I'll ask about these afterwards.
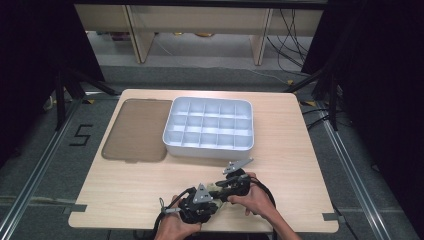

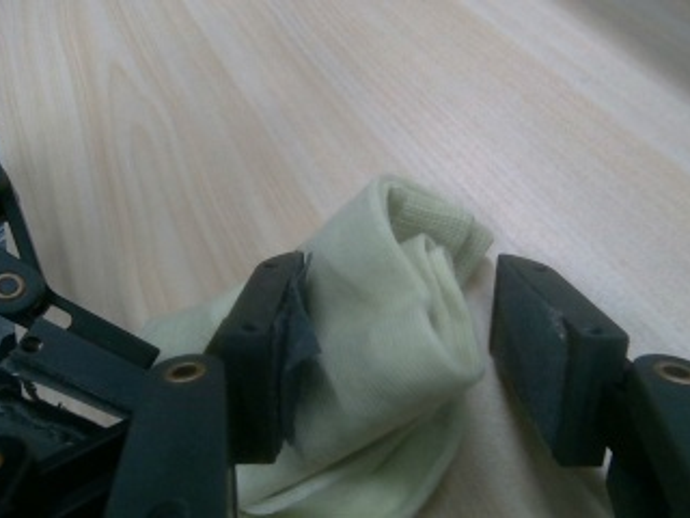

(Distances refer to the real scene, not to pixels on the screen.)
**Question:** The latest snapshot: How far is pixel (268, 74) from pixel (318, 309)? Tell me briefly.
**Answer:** Roughly 12.3 cm.

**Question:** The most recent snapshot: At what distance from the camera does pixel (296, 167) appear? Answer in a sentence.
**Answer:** That's 15.4 cm.

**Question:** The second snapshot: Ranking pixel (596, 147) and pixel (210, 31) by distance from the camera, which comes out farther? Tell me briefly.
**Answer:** Looks like pixel (210, 31).

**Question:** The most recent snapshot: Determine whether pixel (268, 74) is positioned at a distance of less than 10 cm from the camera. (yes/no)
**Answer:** No

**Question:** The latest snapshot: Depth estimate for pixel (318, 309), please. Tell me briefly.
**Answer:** Roughly 8.7 cm from the viewpoint.

